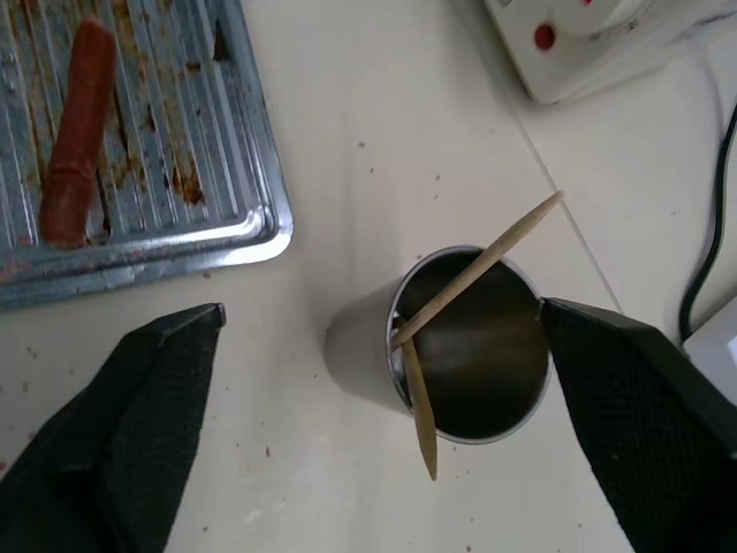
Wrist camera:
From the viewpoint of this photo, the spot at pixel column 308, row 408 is 21.1 cm away.
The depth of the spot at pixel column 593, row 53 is 23.5 cm.
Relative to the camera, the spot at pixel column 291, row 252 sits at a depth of 22.3 cm.
